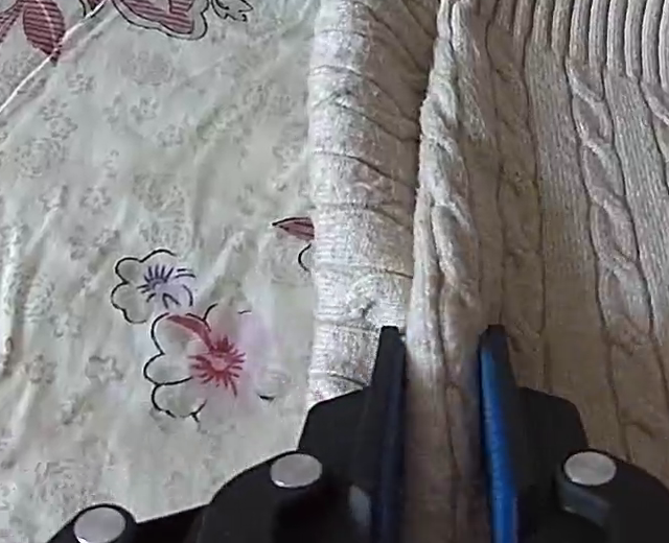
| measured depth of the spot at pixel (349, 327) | 0.121 metres |
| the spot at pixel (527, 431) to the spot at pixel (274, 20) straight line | 0.152 metres |
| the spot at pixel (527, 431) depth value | 0.089 metres |
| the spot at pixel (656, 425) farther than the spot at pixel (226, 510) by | 0.052 metres |
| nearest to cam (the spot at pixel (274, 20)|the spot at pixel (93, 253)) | the spot at pixel (93, 253) |
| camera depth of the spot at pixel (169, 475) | 0.124 metres |
